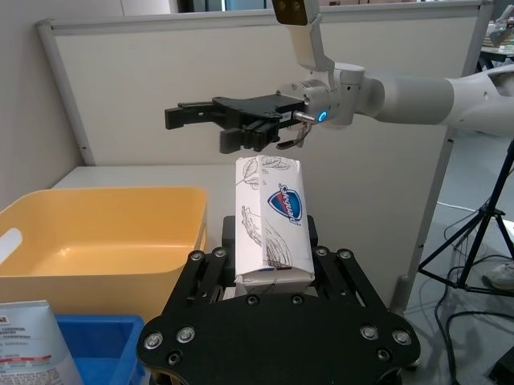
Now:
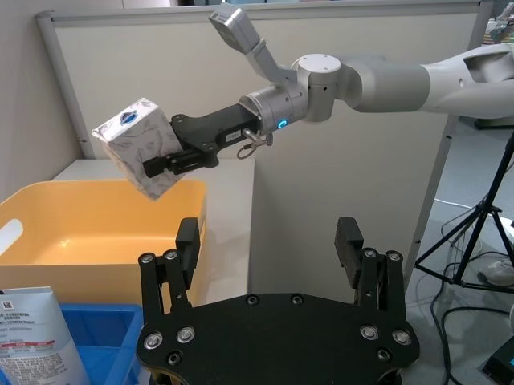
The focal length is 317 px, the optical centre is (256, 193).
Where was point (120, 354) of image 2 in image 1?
[119, 368]
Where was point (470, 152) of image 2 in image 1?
[471, 155]
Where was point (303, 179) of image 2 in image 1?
[304, 184]
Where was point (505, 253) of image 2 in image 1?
[509, 257]
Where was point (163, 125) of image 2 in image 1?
moved
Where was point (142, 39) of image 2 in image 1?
[142, 46]
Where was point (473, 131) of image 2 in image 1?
[474, 134]
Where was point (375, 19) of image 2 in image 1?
[375, 24]
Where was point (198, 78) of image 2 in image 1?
[198, 84]
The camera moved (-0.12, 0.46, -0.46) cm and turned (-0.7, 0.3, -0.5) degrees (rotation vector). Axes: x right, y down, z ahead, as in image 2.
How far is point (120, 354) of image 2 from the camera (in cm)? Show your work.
Match in image 1: (119, 368)
Lens distortion: small
With the camera's turn undone = (119, 368) rotated by (0.7, -0.3, 0.5) degrees = (116, 362)
Disparity in y = 362 - 354 = 8 px, too small to triangulate
Depth by eye ≈ 29.7 cm
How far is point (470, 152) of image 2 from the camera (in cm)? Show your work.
Match in image 1: (471, 155)
Lens distortion: small
With the camera's turn undone = (471, 155) rotated by (0.7, -0.3, 0.5) degrees = (469, 153)
Disparity in x = 469 - 470 = -1 px, too small to triangulate
Depth by eye ≈ 252.7 cm
